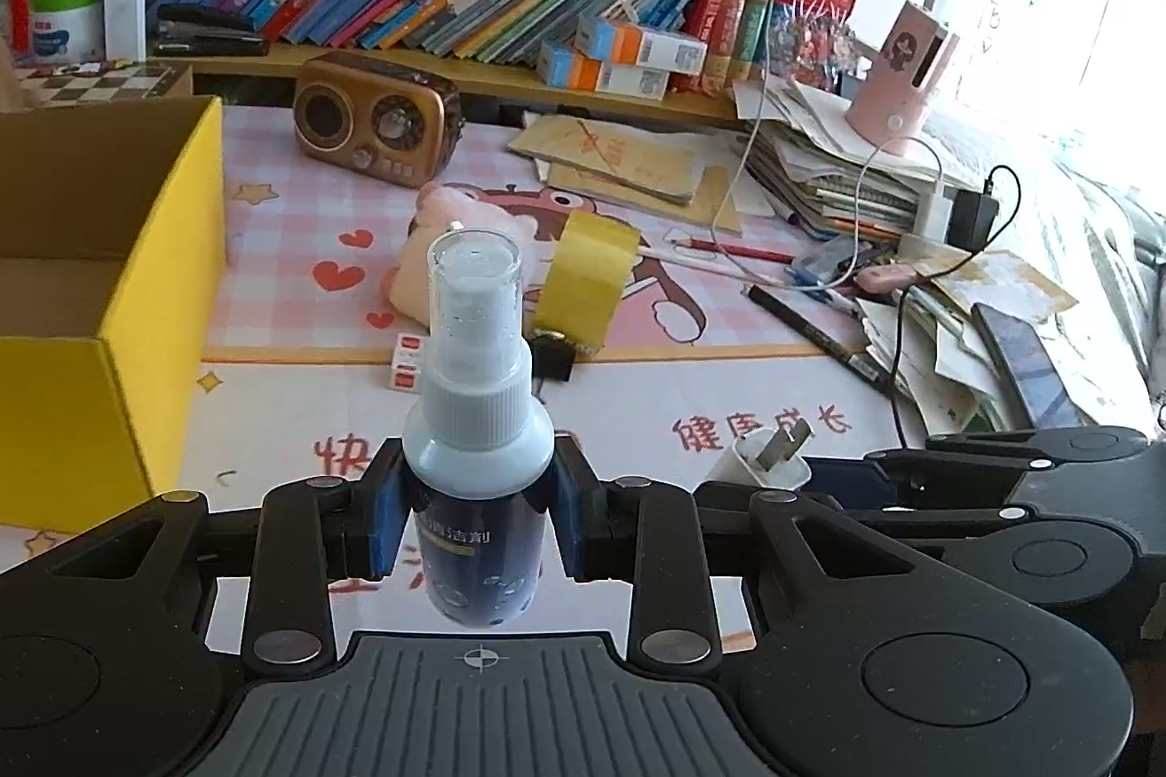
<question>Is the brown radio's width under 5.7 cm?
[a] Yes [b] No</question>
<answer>[b] No</answer>
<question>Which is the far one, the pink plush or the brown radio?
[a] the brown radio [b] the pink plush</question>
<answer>[a] the brown radio</answer>
